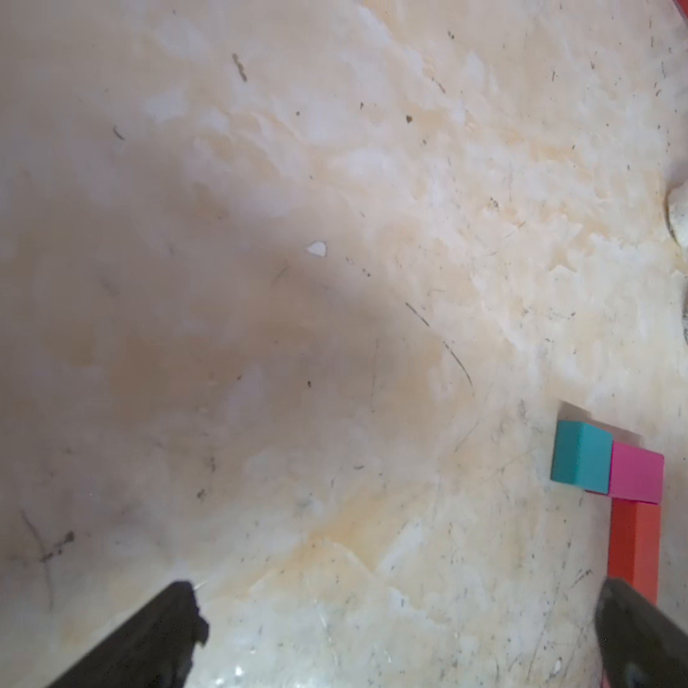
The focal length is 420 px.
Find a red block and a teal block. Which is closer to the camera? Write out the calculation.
Red block: pixel (632, 565), depth ≈ 23.1 cm
Teal block: pixel (583, 446), depth ≈ 20.7 cm
Compare the depths: 20.7 < 23.1
Closer to the camera: teal block
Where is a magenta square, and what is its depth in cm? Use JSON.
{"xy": [637, 467], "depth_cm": 23.5}
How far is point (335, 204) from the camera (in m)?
0.15
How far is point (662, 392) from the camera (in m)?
0.29
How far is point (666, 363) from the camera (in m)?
0.29
